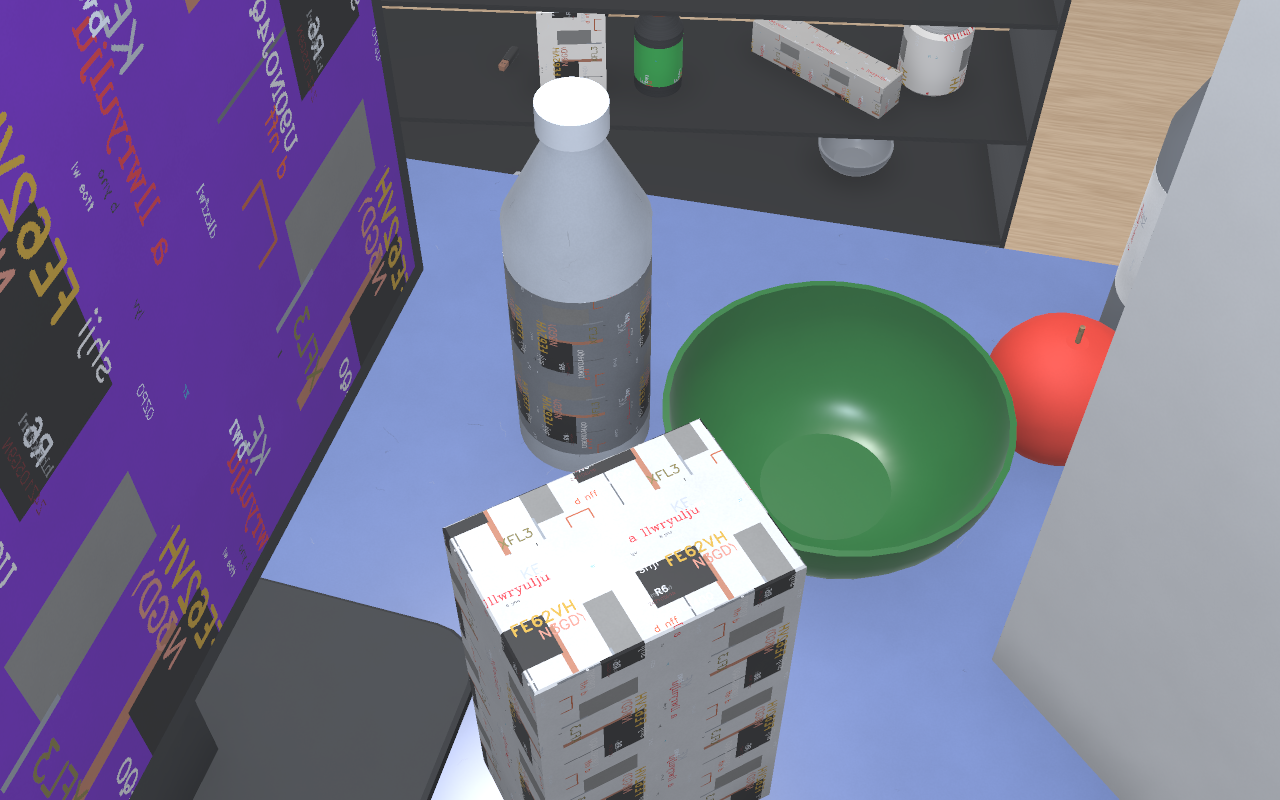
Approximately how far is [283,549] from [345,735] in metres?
0.108

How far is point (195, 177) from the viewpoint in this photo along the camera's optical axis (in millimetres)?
470

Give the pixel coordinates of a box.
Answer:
(630, 628)

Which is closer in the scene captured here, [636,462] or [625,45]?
[636,462]

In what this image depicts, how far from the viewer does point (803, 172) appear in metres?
1.862

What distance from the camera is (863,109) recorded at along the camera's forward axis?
1.693 m

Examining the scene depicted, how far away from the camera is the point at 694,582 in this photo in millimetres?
472

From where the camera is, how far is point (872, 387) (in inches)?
28.62

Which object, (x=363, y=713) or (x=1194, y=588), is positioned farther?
(x=363, y=713)

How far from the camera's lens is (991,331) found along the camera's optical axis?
77.4 centimetres

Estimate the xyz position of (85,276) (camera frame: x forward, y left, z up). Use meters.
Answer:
(0.421, 0.158, 0.035)

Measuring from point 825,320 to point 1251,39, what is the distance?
0.347m

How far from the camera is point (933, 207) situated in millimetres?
1822

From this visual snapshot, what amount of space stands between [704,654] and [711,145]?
1469 millimetres

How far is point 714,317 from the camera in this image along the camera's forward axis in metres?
0.695

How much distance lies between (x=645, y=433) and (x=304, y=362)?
0.644 feet

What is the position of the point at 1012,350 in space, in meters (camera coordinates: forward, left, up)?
(0.689, -0.174, 0.023)
